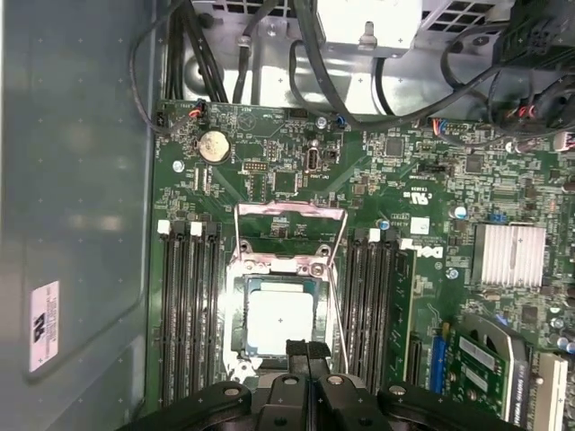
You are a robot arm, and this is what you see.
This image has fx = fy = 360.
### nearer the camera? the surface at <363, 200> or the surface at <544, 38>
the surface at <544, 38>

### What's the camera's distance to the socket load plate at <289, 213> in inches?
9.7 in

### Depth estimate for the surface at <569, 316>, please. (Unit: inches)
10.3 in

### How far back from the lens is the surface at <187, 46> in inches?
10.0 in

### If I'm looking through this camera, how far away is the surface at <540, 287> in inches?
10.1 in

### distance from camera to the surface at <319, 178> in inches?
9.7 in

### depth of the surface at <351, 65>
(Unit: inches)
10.1 in

